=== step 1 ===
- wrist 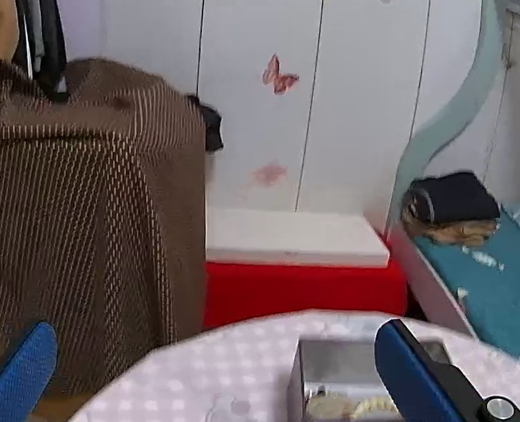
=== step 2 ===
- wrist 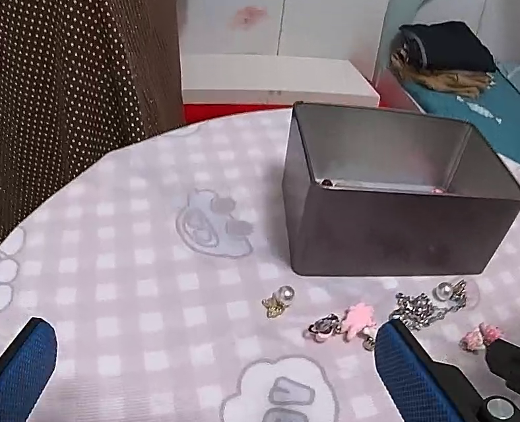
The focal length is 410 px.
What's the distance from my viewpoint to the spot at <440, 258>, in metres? 0.24 m
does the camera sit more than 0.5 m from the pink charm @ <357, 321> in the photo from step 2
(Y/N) N
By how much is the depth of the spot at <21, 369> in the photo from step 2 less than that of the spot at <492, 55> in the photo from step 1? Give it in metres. 1.21 m
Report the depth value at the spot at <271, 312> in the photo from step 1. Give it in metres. 1.27 m
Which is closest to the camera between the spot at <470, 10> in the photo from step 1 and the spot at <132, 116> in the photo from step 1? the spot at <132, 116> in the photo from step 1
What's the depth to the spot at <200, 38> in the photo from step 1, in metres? 1.25 m
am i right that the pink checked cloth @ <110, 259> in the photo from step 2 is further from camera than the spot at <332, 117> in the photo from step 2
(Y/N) N
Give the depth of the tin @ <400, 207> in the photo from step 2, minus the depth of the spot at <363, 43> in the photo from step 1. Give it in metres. -1.08 m
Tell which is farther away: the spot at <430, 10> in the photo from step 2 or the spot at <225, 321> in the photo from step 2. the spot at <430, 10> in the photo from step 2
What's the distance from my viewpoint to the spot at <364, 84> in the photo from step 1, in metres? 1.35 m
